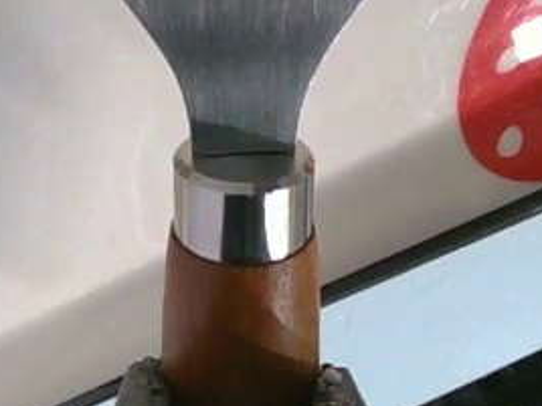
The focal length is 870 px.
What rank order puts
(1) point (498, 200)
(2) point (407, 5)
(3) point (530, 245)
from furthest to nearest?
(3) point (530, 245)
(1) point (498, 200)
(2) point (407, 5)

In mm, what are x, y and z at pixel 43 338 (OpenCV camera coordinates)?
(-55, 33, 208)

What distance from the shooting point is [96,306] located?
0.203 metres

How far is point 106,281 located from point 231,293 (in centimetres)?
9.1

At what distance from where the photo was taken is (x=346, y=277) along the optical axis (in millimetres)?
190

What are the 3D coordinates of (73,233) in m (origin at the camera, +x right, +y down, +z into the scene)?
(-0.042, 0.007, 0.187)

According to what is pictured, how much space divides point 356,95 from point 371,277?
41mm

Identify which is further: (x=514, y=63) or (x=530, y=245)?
(x=530, y=245)

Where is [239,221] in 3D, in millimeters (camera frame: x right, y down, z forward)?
(-4, 2, 110)

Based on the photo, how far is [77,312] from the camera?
204 mm

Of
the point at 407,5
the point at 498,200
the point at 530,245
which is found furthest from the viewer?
the point at 530,245

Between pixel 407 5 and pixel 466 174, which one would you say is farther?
pixel 466 174

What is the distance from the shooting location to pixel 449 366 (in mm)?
246

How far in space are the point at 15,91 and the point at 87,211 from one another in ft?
0.106

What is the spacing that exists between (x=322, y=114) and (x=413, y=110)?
1.8 cm

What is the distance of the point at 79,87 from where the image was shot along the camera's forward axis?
162mm

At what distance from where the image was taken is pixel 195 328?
0.118 m

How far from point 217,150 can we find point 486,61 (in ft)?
0.250

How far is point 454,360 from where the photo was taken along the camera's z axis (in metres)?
0.244

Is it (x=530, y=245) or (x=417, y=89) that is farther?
(x=530, y=245)

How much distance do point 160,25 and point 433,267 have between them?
5.07 inches

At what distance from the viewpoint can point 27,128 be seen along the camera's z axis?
167 mm

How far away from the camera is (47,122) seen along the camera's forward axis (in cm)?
16.7
